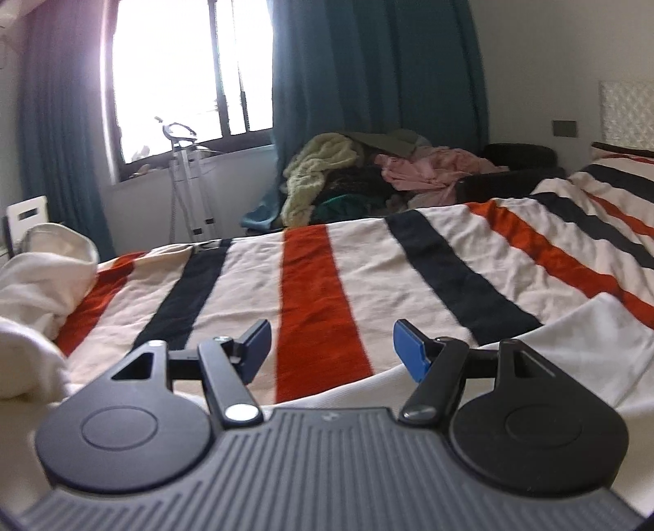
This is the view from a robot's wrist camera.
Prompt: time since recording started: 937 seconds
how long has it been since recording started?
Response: 937 seconds

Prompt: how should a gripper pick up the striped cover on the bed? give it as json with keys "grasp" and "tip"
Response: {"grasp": "pinch a fold or an edge of the fabric", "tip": "lift slowly so it doesn't drag other bedding along"}

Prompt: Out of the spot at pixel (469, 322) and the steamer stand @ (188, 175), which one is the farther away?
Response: The steamer stand @ (188, 175).

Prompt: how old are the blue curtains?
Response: can't tell from a photo

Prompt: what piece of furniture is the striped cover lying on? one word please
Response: bed

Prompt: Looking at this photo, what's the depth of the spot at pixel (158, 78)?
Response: ~1.50 m.

